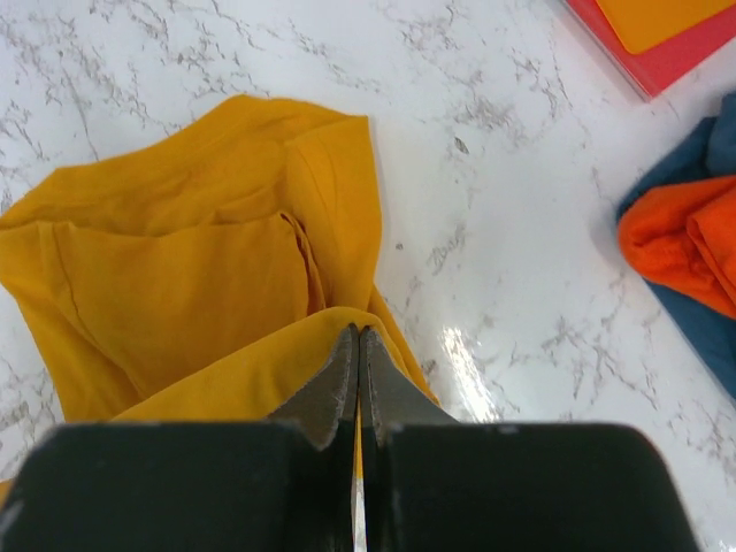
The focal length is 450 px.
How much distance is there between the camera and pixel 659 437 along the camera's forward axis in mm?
290

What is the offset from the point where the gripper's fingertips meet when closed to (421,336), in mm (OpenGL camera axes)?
(39, -18, -149)

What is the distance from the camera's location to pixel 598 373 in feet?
0.96

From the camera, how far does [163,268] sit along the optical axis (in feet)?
0.94

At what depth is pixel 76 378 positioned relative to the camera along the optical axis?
11.38 inches

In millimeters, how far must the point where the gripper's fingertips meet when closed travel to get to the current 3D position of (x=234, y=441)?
116

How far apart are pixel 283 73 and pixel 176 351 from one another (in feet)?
0.66

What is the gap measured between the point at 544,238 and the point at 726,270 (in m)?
0.10

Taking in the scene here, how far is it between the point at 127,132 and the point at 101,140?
19 mm

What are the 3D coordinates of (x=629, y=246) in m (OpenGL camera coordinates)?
(0.157, 0.018, -0.266)

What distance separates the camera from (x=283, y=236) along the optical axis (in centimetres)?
29.0

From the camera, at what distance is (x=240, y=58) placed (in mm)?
313

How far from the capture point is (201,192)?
11.80 inches

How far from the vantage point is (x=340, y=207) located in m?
0.28

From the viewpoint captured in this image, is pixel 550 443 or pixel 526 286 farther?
pixel 526 286

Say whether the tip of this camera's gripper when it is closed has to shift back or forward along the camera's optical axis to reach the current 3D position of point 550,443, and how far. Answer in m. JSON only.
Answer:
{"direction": "back", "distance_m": 0.116}

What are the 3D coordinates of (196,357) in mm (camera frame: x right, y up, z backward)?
(-107, -51, -283)

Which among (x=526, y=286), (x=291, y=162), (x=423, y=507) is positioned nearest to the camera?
(x=423, y=507)

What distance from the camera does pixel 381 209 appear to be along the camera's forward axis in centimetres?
30.4

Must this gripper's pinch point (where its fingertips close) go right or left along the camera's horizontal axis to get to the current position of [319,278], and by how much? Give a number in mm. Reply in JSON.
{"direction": "left", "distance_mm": 28}

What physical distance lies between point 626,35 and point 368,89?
0.17m

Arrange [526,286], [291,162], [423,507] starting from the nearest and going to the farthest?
[423,507] → [291,162] → [526,286]

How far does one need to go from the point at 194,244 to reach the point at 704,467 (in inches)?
14.15

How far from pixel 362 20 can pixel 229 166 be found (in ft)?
0.46

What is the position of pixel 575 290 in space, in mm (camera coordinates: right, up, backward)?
(139, -9, -297)

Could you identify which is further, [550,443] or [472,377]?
[472,377]

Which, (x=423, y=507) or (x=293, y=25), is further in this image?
(x=293, y=25)
